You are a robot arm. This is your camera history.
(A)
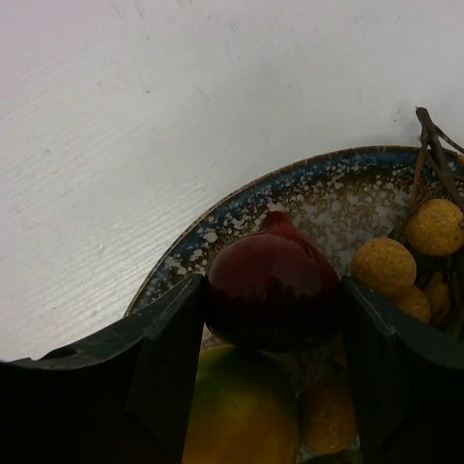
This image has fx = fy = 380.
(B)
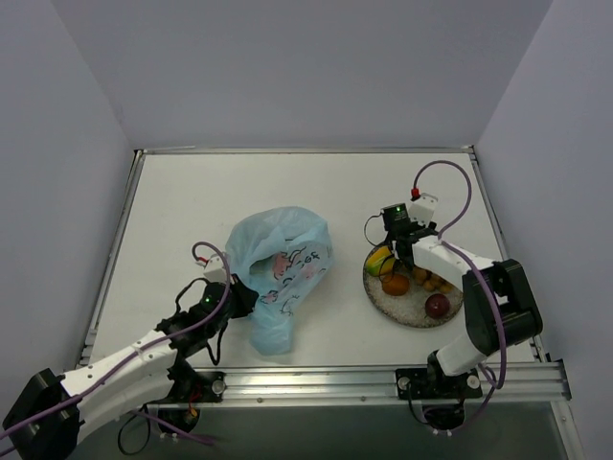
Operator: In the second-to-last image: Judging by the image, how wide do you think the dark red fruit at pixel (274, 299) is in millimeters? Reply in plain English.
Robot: From the image, the width of the dark red fruit at pixel (274, 299) is estimated at 47 mm.
